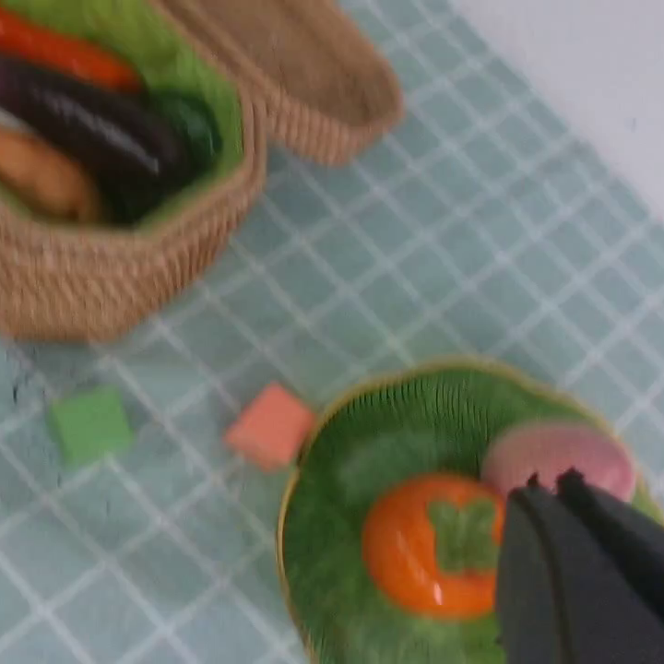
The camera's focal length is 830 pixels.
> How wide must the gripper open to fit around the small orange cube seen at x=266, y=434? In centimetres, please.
Around 3.7 cm, I'd say.
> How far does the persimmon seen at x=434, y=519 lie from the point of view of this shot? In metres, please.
It's 0.435 m away.
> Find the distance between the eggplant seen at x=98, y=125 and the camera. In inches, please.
About 16.5 in.
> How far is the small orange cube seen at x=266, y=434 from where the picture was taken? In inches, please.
Roughly 18.0 in.
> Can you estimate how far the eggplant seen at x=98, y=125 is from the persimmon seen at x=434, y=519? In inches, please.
Best guess: 10.4 in.
